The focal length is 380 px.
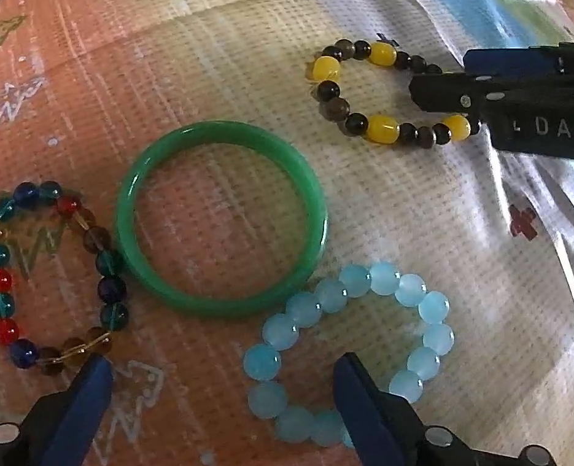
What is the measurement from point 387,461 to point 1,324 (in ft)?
0.388

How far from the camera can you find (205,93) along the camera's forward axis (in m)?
0.145

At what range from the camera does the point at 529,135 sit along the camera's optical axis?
10.5 centimetres

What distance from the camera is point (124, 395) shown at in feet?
0.322

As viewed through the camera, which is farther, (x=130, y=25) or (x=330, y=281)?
(x=130, y=25)

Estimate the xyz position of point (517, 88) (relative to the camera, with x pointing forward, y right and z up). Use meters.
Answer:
(0.111, 0.085, 0.053)

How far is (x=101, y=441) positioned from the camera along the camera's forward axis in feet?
0.298

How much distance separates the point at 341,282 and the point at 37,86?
0.498 ft

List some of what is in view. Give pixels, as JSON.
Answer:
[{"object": "yellow-and-dark bead bracelet", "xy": [388, 91]}, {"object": "green bangle", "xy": [221, 221]}, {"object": "pale blue bead bracelet", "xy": [350, 345]}, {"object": "multicoloured bead bracelet", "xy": [56, 279]}]

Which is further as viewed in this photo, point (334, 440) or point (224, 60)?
point (224, 60)

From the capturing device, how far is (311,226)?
130 mm

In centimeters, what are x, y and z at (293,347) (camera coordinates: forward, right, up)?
(11.5, 0.3, -3.6)

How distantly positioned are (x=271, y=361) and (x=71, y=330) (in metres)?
0.063

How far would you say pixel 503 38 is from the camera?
219 mm

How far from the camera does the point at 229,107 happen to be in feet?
0.473

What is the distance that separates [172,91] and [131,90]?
0.056 ft

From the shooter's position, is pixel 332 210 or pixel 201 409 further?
pixel 332 210

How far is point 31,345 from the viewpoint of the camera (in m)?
0.093
